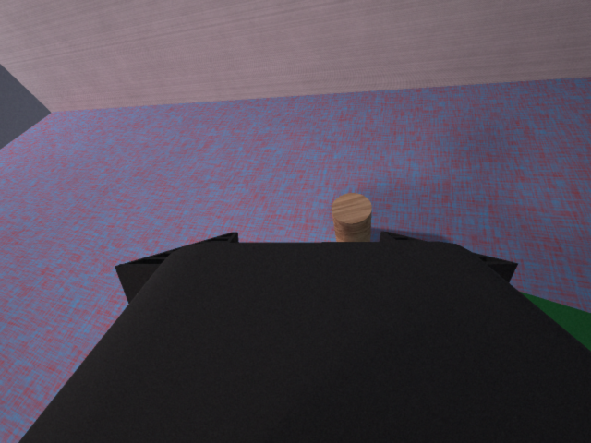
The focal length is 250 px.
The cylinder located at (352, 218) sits 26.8 centimeters from the camera.
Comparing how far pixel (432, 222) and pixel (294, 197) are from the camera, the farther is pixel (294, 197).
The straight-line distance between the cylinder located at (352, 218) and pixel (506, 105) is 38.1 centimeters.
